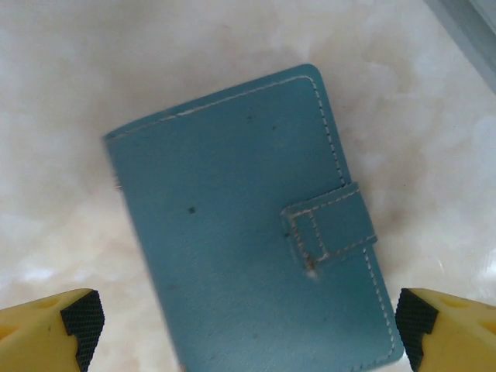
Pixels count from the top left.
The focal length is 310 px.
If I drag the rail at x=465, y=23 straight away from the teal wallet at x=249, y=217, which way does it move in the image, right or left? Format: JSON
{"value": "right"}
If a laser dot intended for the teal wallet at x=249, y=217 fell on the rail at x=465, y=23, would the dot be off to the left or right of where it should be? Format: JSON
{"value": "right"}
